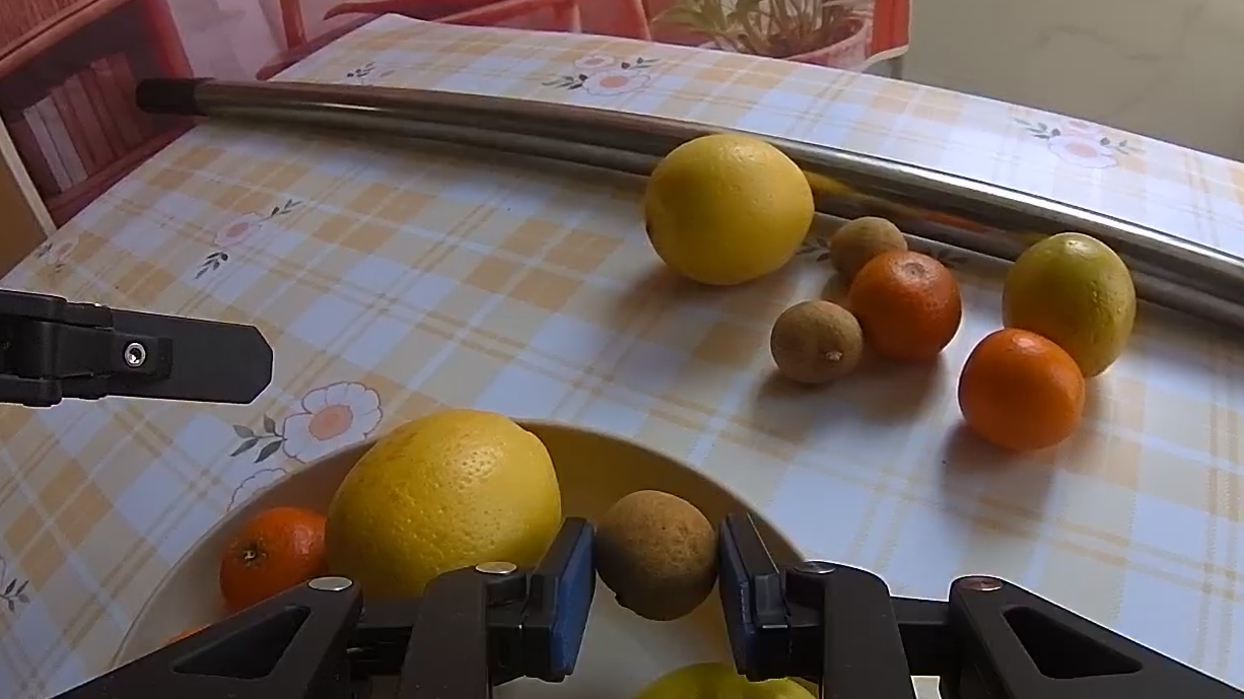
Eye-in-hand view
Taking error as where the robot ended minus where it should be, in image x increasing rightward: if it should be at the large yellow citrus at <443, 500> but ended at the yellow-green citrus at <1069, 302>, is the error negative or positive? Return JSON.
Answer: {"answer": "positive"}
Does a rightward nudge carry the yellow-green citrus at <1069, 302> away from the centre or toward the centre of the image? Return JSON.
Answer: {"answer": "away from the centre"}
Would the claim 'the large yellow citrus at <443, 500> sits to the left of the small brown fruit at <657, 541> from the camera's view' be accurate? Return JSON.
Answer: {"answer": "yes"}
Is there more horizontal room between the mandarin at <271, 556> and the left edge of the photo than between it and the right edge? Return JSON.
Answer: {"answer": "no"}
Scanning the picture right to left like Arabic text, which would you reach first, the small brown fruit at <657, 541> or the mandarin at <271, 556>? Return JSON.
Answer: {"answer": "the small brown fruit"}
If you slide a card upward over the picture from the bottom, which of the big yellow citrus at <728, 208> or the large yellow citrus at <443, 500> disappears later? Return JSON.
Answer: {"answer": "the big yellow citrus"}
